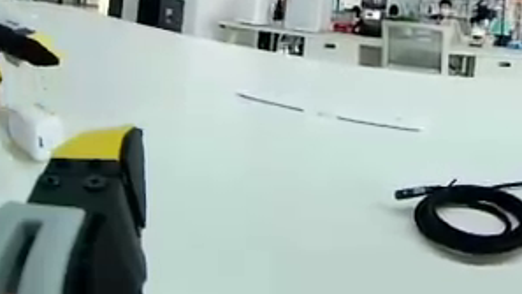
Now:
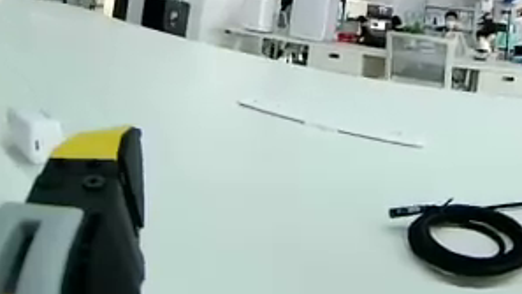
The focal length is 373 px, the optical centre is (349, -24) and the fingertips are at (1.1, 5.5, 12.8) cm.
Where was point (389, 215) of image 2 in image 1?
[394, 197]
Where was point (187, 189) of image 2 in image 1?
[188, 181]
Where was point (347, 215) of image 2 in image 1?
[348, 199]
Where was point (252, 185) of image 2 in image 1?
[255, 174]
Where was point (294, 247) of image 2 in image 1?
[299, 231]
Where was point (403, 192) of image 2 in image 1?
[404, 174]
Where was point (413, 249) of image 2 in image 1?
[419, 228]
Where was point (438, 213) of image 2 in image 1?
[443, 194]
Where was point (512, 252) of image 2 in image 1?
[518, 229]
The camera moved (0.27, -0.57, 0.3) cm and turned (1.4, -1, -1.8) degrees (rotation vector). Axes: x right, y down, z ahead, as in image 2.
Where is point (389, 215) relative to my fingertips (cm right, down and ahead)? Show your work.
Match in image 1: (394, 197)
Lens distortion: too large to triangulate
Estimated depth ≈ 23.5 cm
Right of the camera ≈ 2.9 cm
Down from the camera ≈ 17.8 cm
From the fingertips = (right, down, depth) - fingertips = (2.9, 17.8, 23.5) - (1.1, 5.5, 12.8) = (1.8, 12.3, 10.7) cm
Between the fingers? no
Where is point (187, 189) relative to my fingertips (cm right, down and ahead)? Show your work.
Match in image 1: (188, 181)
Lens distortion: too large to triangulate
Estimated depth ≈ 24.1 cm
Right of the camera ≈ -13.0 cm
Down from the camera ≈ 16.9 cm
From the fingertips = (right, down, depth) - fingertips = (-13.0, 16.9, 24.1) - (1.1, 5.5, 12.8) = (-14.1, 11.4, 11.3) cm
Between the fingers? no
